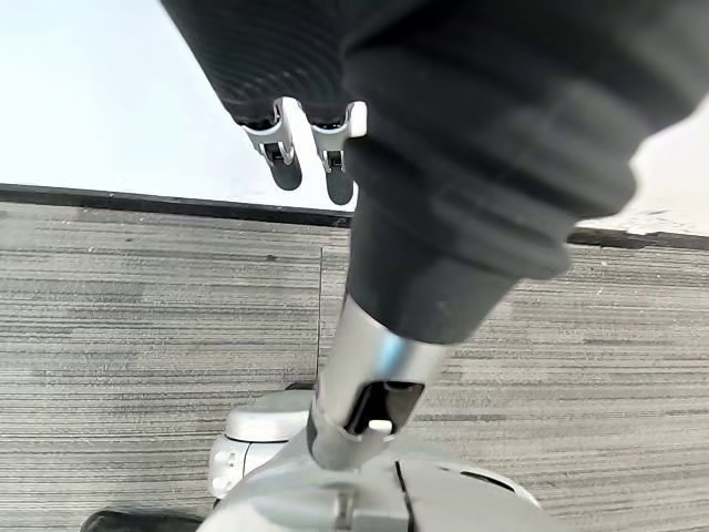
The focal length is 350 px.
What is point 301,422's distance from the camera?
1.172 feet

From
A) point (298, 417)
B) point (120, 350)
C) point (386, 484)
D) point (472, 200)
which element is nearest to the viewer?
point (472, 200)

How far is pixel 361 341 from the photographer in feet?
0.232

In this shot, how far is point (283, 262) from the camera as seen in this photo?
509mm

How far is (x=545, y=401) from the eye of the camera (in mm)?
546

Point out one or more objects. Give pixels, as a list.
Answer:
- carpet floor [133,323]

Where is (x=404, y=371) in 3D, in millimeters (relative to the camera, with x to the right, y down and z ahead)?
(9, 17, 70)

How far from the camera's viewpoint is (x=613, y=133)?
4.4cm

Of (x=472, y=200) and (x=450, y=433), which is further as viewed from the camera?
(x=450, y=433)

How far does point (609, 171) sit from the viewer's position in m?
0.047

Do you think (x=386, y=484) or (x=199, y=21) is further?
(x=386, y=484)

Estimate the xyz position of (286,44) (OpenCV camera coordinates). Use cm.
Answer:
(-1.4, -4.6, 6.6)

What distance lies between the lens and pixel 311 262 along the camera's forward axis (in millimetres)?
514

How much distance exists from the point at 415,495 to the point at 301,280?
425 millimetres

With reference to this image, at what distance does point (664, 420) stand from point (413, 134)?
2.494 ft

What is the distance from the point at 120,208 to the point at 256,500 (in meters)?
0.529

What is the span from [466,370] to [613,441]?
0.879 feet

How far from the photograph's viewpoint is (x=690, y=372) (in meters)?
0.587
